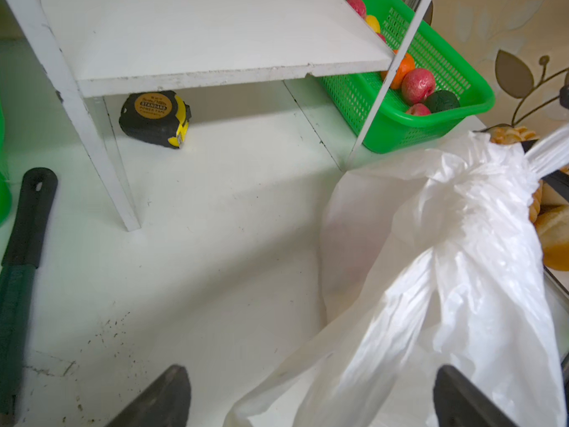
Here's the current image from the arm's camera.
Q: Listing them left to right as the camera sees them, which should I name first, the tape measure @ column 154, row 117 or the dark wrench @ column 1, row 296?
A: The dark wrench
Q: If a tool must reach the dark wrench @ column 1, row 296 from the side not facing the tape measure @ column 154, row 117, is that right or left, from the camera's view?
A: Left
Q: In a nearest-first ordering of the dark wrench @ column 1, row 296 and the tape measure @ column 154, row 117 by distance from the camera, would placing the tape measure @ column 154, row 117 first be correct or wrong?
A: Wrong
